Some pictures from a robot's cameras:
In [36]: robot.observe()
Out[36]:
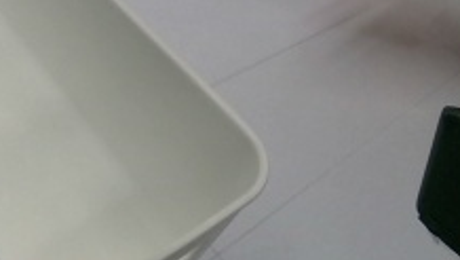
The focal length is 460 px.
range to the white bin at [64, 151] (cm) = 24.4
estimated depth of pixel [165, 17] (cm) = 34.5
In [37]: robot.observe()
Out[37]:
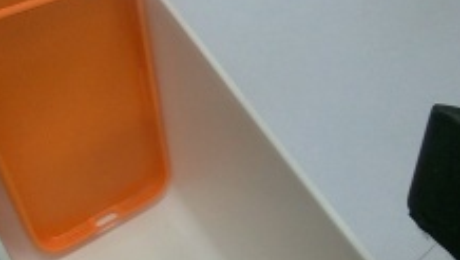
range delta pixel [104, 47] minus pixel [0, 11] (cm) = 2.9
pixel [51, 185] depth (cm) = 19.1
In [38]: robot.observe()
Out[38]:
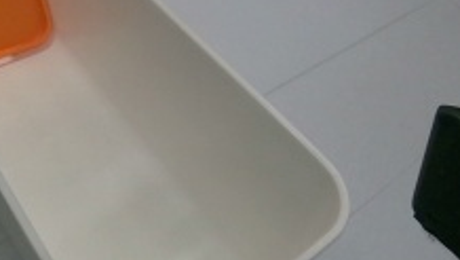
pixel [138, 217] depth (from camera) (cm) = 23.2
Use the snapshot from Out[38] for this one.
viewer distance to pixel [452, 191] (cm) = 8.7
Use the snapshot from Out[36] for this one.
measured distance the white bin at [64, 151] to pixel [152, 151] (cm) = 6.1
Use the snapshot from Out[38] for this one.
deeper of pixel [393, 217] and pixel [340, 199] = pixel [393, 217]
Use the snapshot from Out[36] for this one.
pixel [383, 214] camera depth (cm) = 29.0
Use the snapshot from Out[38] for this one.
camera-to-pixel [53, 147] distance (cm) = 24.4
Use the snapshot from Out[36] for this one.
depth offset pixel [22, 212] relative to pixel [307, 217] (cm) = -5.6
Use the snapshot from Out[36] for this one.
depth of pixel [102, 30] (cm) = 20.9
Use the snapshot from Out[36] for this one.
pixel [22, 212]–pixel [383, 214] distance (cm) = 20.9
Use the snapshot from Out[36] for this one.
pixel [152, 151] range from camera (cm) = 21.7
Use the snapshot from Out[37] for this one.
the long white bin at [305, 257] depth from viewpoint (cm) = 17.2
